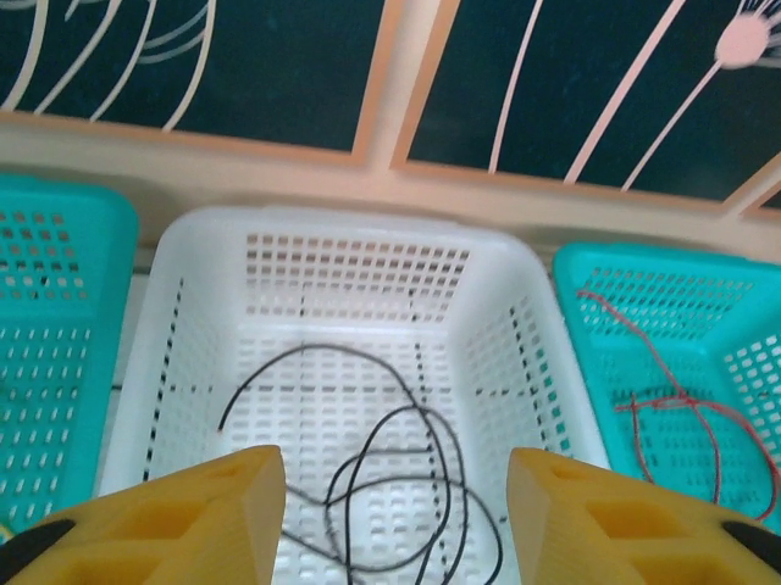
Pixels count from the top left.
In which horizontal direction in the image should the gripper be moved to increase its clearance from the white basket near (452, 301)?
left
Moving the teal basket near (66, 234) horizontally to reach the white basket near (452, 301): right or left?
right
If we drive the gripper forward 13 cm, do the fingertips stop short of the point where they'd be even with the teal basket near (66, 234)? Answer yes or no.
yes
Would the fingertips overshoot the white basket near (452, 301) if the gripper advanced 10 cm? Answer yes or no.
no
